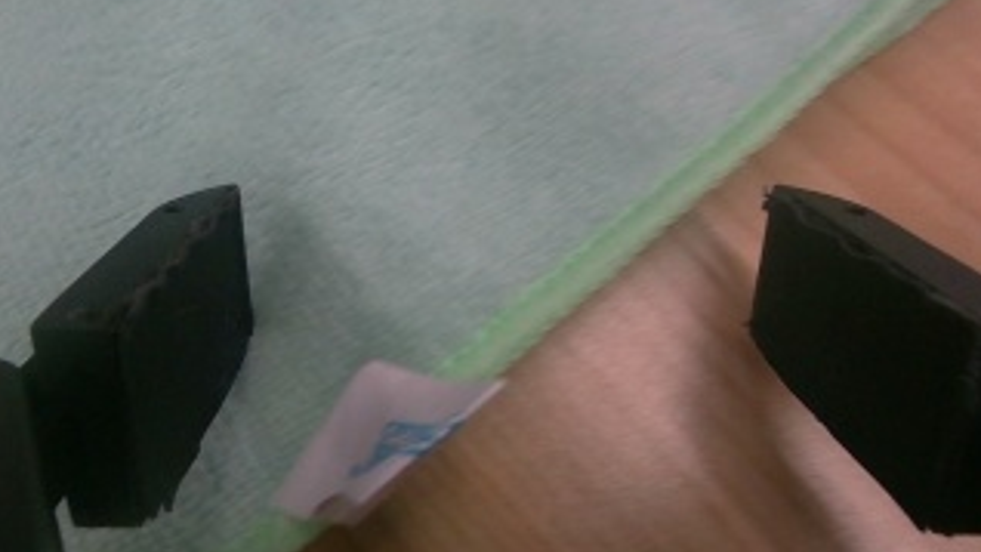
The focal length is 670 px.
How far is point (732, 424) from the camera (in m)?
0.097
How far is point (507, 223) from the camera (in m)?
0.110
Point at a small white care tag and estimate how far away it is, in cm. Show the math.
Position in the image: (387, 445)
Edges: (284, 513), (431, 377)
Apparent size = √((431 − 284)² + (513 − 377)²) = 200 px
True size ≈ 2.8 cm
Distance from the camera = focal length × true size / apparent size = 670 × 2.8 / 200 = 9.4 cm
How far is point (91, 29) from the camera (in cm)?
13.1
